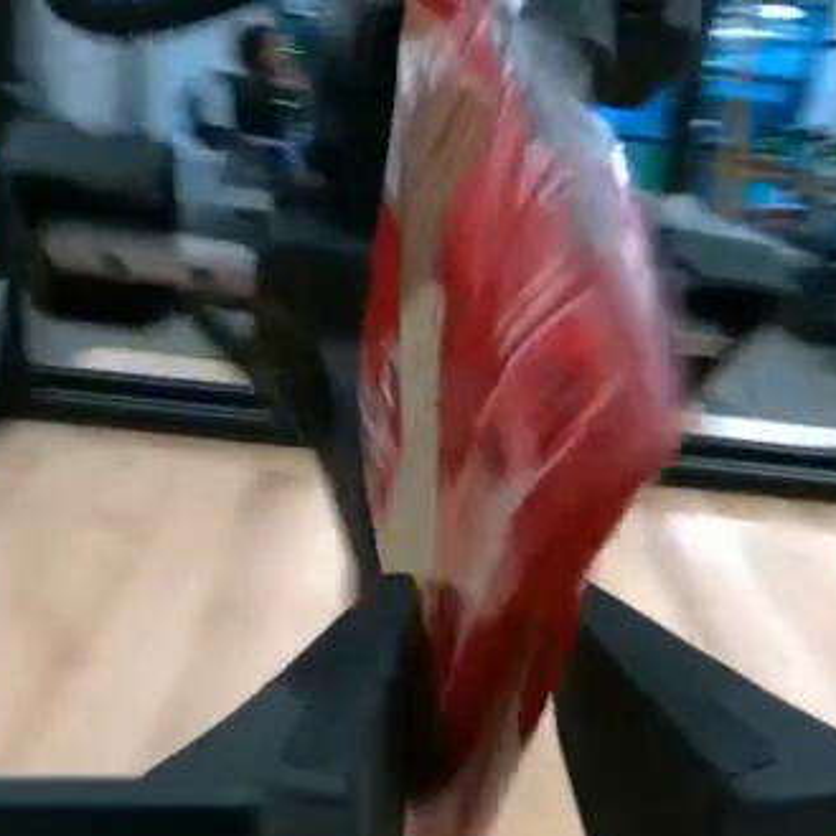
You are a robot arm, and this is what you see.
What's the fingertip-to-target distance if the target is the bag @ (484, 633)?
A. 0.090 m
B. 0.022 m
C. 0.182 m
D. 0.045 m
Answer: B
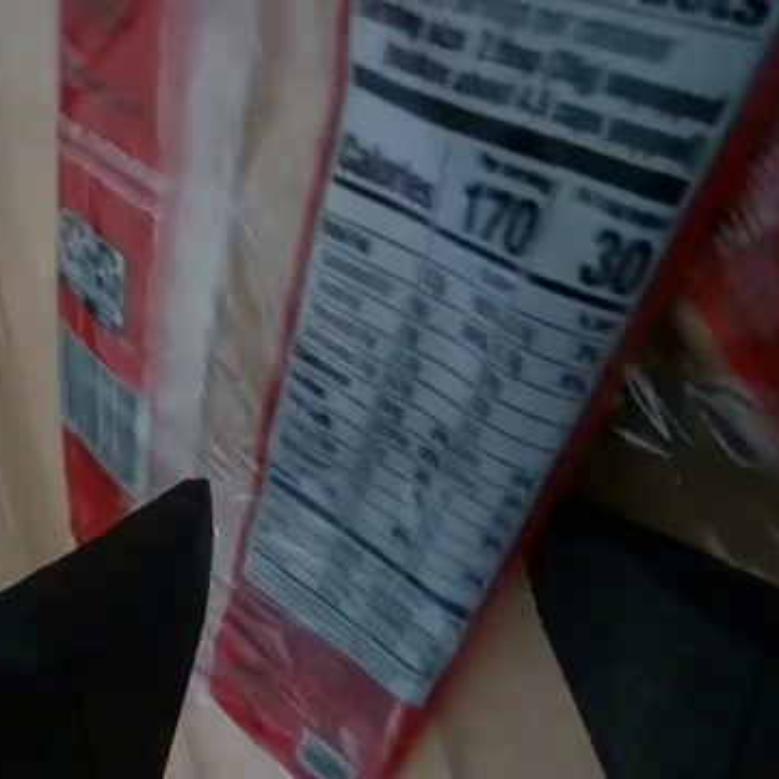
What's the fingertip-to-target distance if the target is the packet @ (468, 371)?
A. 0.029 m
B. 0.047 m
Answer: A
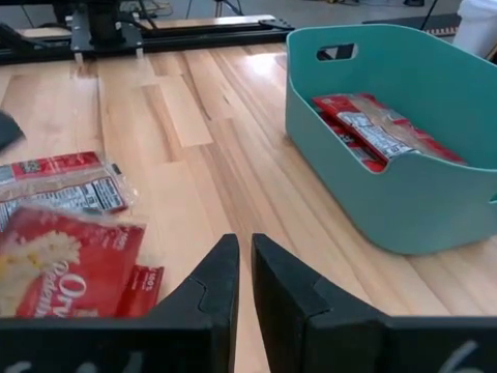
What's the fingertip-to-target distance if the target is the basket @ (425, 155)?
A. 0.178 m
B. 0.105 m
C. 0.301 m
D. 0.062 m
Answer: A
